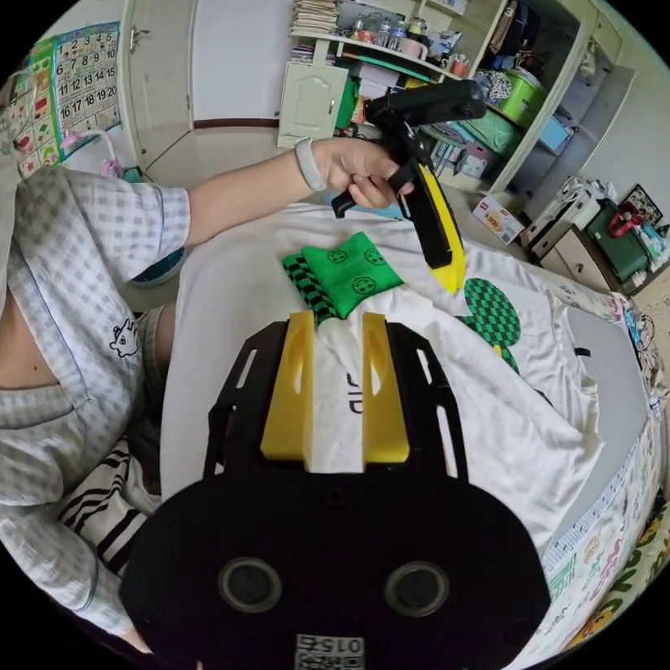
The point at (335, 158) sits 23.0 centimetres from the camera.
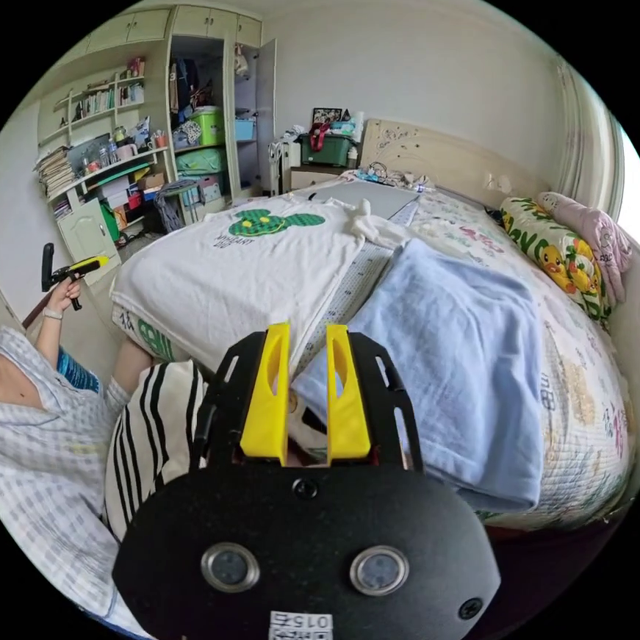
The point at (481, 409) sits 22.2 centimetres from the camera.
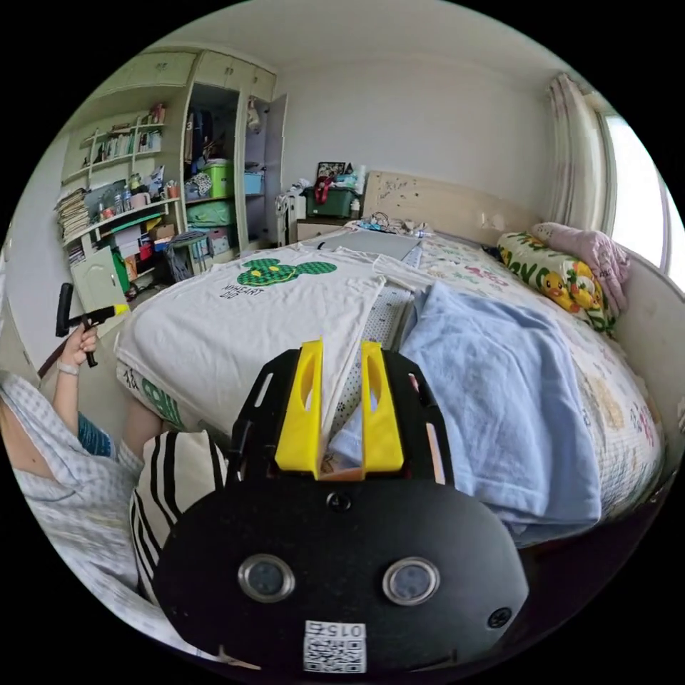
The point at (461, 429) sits 19.4 centimetres from the camera.
